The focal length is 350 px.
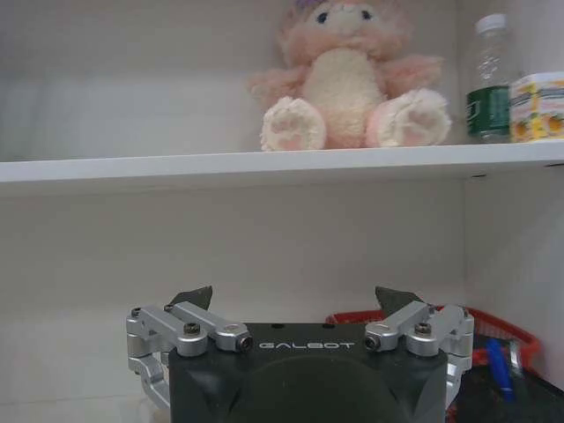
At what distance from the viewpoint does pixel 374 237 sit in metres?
0.57

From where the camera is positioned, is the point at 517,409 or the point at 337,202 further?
the point at 337,202

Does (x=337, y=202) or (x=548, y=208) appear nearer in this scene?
(x=548, y=208)

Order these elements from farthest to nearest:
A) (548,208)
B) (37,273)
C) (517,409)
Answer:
(37,273), (548,208), (517,409)

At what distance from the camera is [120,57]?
0.54 m

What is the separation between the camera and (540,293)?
0.42 m

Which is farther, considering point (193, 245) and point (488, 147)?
point (193, 245)

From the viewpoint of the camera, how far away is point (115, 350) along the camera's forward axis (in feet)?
1.79

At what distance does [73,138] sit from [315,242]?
415mm

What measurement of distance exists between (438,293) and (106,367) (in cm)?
55.4

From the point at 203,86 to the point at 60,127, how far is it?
0.757 ft

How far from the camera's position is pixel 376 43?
1.470ft

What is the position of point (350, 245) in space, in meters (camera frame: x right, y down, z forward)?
(0.118, 0.052, 0.563)

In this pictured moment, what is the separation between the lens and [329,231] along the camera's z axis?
1.840ft

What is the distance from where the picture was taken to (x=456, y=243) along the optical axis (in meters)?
0.57

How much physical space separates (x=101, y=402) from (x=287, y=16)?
65.1cm

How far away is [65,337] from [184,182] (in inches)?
13.83

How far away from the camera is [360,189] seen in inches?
22.17

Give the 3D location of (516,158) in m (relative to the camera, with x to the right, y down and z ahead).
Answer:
(0.231, -0.054, 0.332)

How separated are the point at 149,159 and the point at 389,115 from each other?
23.9 centimetres

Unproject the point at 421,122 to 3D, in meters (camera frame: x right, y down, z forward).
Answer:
(0.142, -0.090, 0.340)

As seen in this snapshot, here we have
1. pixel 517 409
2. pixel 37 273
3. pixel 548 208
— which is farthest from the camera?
pixel 37 273

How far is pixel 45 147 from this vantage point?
0.53 m
